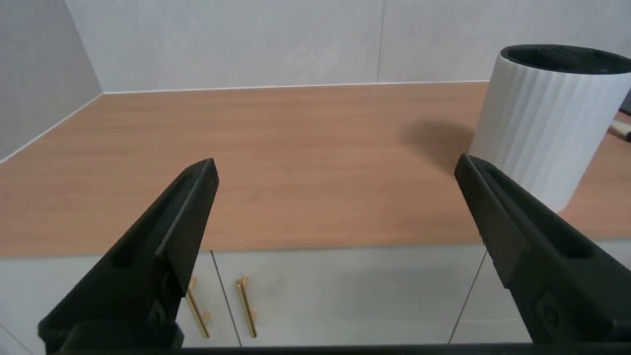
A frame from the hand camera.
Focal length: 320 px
The range from the camera to point <379, 257> is 44.8 centimeters.
In camera coordinates, point <411, 92> has a depth of 85.7 centimeters.
The camera is separated from point <90, 227> by 44.1 centimeters.
The real-world distance between the bench @ <295, 157> and point <411, 92> is approximately 44.8 centimeters.
